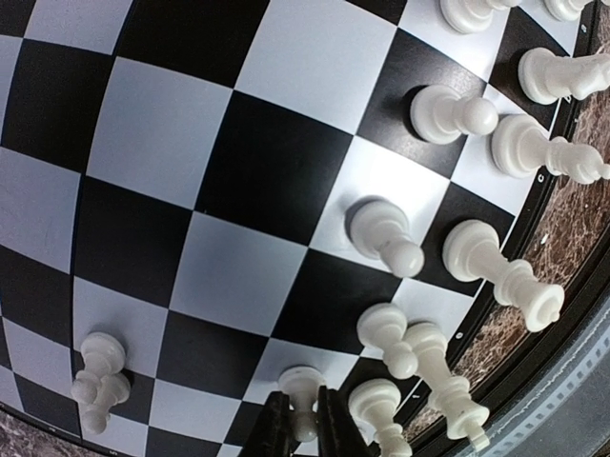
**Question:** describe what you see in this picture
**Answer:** a black gripper is reaching for a white piece on a black and white checkered board, with more white chess pieces along the right and bottom.

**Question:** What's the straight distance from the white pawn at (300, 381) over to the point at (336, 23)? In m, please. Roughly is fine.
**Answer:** Approximately 0.10 meters

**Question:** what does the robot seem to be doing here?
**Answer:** picking up or placing a chess piece

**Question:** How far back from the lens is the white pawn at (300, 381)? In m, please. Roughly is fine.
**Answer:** Approximately 0.09 meters

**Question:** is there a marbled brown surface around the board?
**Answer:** yes, at the edges

